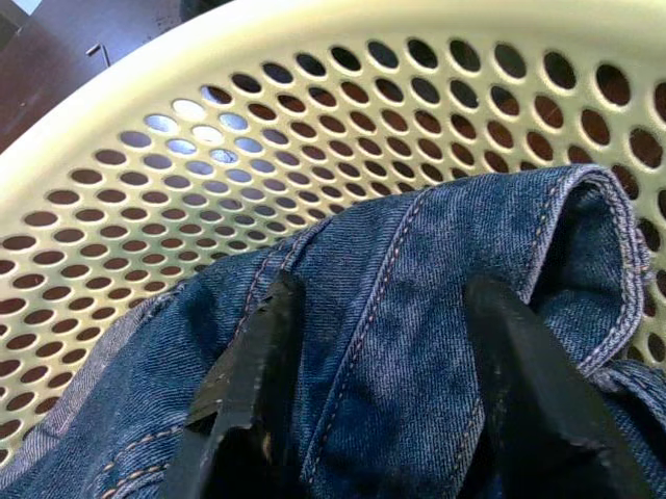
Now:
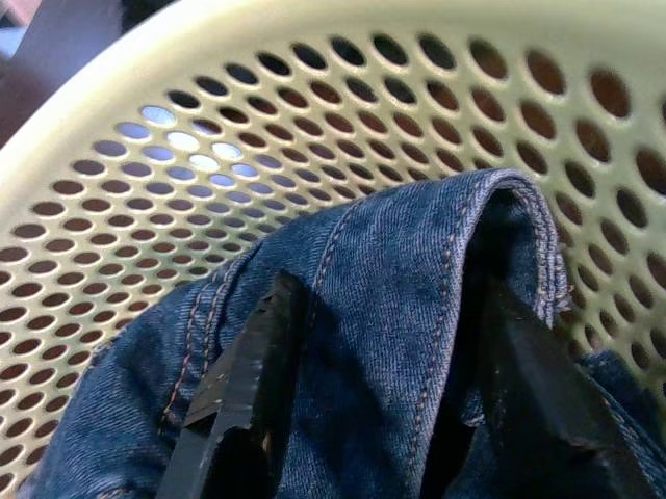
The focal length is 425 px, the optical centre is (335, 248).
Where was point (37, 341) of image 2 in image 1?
[70, 292]
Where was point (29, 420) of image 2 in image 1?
[45, 370]
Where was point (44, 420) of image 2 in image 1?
[60, 372]
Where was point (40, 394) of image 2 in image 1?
[61, 345]
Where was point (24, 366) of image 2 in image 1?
[50, 315]
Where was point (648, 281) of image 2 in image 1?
out of view
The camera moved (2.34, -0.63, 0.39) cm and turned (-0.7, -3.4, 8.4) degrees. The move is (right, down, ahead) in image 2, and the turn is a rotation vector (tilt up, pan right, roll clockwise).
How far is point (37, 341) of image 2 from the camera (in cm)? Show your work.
In image 1: (70, 292)
Lens distortion: small
Without the rotation = (70, 292) rotated by (0.7, 3.4, -8.4) degrees = (113, 320)
Disparity in x = 113 − 37 = 76 px
Pixels from centre = 113 − 335 = -222 px
Depth = (focal length × move right − pixels from centre × move ahead) ÷ disparity = (425 × 2.34 − (-222) × 0.39) ÷ 76 = (994.5 − (-86.58)) ÷ 76 = 1081.08 ÷ 76 = 14.2 cm
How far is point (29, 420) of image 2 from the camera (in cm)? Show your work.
In image 1: (45, 370)
Lens distortion: small
Without the rotation = (45, 370) rotated by (0.7, 3.4, -8.4) degrees = (101, 398)
Disparity in x = 101 − 29 = 72 px
Pixels from centre = 101 − 335 = -234 px
Depth = (focal length × move right − pixels from centre × move ahead) ÷ disparity = (425 × 2.34 − (-234) × 0.39) ÷ 72 = (994.5 − (-91.26)) ÷ 72 = 1085.76 ÷ 72 = 15.1 cm
